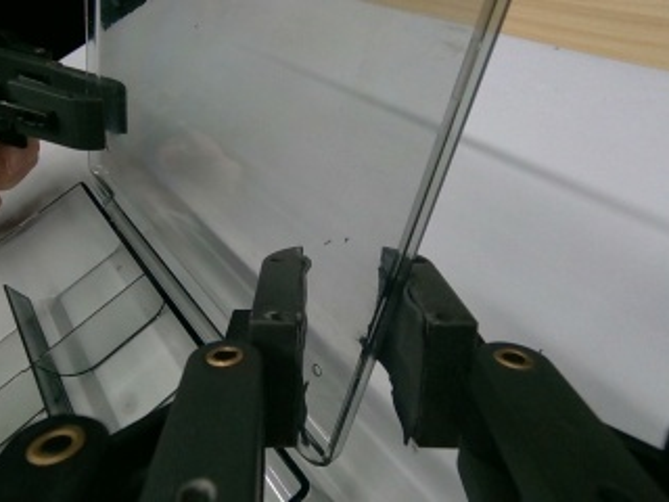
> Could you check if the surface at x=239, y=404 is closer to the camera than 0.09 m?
yes
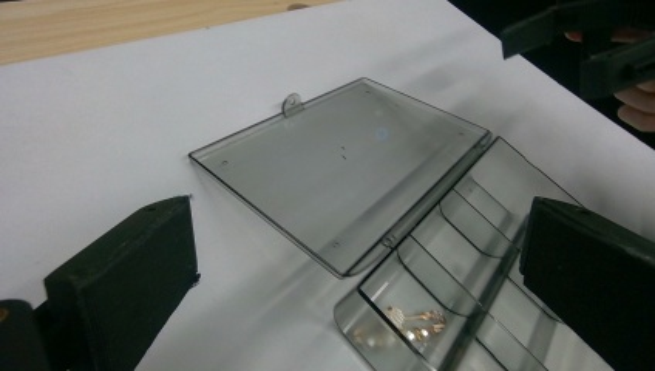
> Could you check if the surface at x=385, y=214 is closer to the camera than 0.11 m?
no
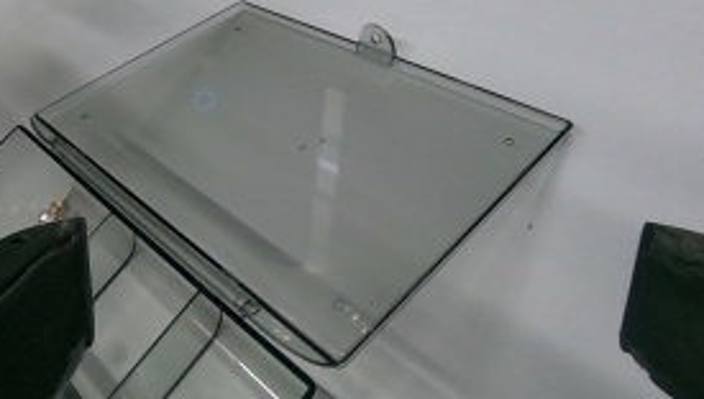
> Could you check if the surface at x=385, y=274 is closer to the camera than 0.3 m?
yes
